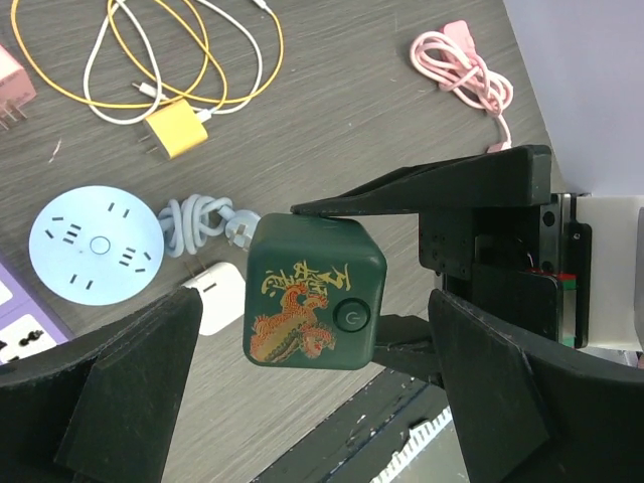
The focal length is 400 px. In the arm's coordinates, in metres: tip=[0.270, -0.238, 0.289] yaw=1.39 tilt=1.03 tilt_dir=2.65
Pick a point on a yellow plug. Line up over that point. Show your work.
Yellow plug: at (175, 126)
Going straight down, the gripper lands at: (307, 291)
Error right in the picture ≈ -0.023 m
Error up in the picture ≈ 0.141 m
Picture right, in the arm's axes = (cos(yaw), sin(yaw)) = (cos(1.39), sin(1.39)) = (0.180, 0.984)
Picture up, in the arm's axes = (-sin(yaw), cos(yaw)) = (-0.984, 0.180)
Move = error right * picture right + error up * picture up = -0.023 * (0.180, 0.984) + 0.141 * (-0.984, 0.180) = (-0.143, 0.003) m
New position = tip + move = (0.270, -0.238) + (-0.143, 0.003) = (0.127, -0.235) m
Distance to move = sqrt((-0.143)^2 + 0.003^2) = 0.143 m
Lined up before moving (within 0.02 m)? 0.143 >= 0.02, so no
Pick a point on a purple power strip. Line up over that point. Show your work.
Purple power strip: at (32, 329)
Going straight down, the gripper lands at: (307, 291)
Error right in the picture ≈ -0.123 m
Error up in the picture ≈ -0.037 m
Picture right, in the arm's axes = (cos(yaw), sin(yaw)) = (cos(1.39), sin(1.39)) = (0.180, 0.984)
Picture up, in the arm's axes = (-sin(yaw), cos(yaw)) = (-0.984, 0.180)
Move = error right * picture right + error up * picture up = -0.123 * (0.180, 0.984) + (-0.037) * (-0.984, 0.180) = (0.014, -0.128) m
New position = tip + move = (0.270, -0.238) + (0.014, -0.128) = (0.284, -0.366) m
Distance to move = sqrt(0.014^2 + (-0.128)^2) = 0.129 m
Lined up before moving (within 0.02 m)? 0.129 >= 0.02, so no
